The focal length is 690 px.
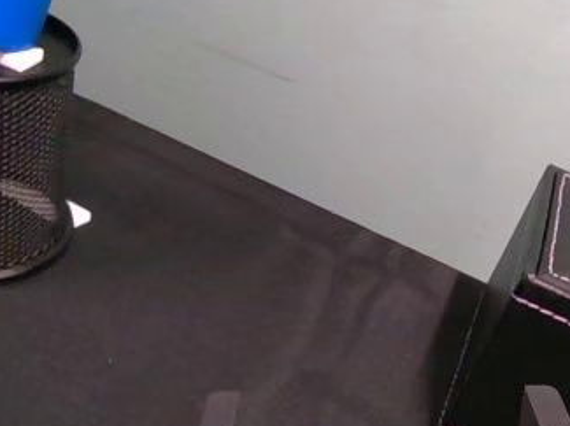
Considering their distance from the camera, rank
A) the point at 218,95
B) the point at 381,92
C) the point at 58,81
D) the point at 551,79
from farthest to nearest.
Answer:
the point at 218,95 → the point at 381,92 → the point at 551,79 → the point at 58,81

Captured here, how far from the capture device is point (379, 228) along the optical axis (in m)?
0.77

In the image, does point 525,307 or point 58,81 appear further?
point 58,81

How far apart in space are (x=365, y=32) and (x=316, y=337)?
0.43 metres

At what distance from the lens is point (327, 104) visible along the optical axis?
0.73 m

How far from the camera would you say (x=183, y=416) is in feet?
0.90

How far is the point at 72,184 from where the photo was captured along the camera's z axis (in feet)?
1.26

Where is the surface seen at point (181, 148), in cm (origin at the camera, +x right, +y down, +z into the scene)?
(-6.6, -4.2, 45.0)

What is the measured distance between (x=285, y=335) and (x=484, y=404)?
97mm

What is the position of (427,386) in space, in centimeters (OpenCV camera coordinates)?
(6.8, 8.2, 32.7)

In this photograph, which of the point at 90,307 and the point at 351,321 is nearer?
the point at 90,307

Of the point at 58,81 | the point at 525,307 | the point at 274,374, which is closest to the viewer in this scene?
the point at 525,307

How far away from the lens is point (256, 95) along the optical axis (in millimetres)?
755

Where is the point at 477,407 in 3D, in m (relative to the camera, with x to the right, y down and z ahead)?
(0.079, 0.080, 0.281)

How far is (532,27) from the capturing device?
623 mm

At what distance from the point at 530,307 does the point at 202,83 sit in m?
0.58

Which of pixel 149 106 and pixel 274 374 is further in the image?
pixel 149 106

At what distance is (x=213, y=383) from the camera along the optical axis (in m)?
0.29

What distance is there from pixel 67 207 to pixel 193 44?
1.491 feet

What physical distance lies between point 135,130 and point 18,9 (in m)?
0.20

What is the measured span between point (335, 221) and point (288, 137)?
0.35 metres

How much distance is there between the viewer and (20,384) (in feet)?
0.88

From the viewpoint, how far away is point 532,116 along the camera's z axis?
656 millimetres
